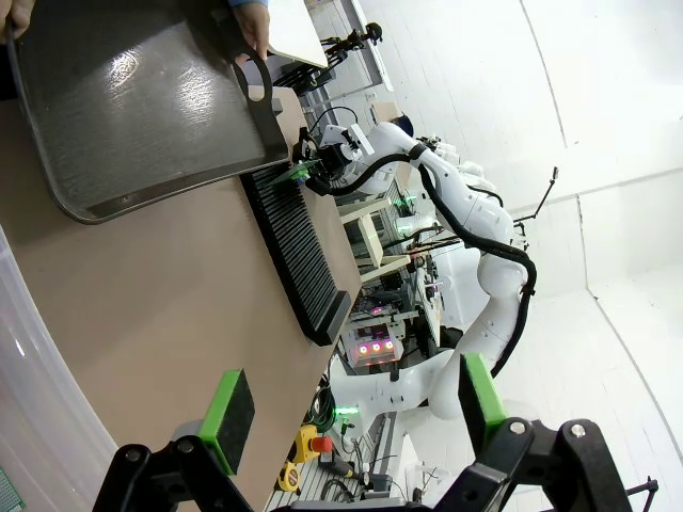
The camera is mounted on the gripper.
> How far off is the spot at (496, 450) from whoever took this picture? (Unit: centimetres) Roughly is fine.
~9 centimetres
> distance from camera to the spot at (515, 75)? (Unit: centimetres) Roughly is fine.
~356 centimetres
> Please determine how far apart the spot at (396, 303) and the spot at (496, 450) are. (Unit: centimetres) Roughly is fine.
~296 centimetres
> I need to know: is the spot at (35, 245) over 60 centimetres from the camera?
no
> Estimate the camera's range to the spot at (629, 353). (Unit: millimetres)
~3108 millimetres
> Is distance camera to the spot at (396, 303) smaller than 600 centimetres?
yes
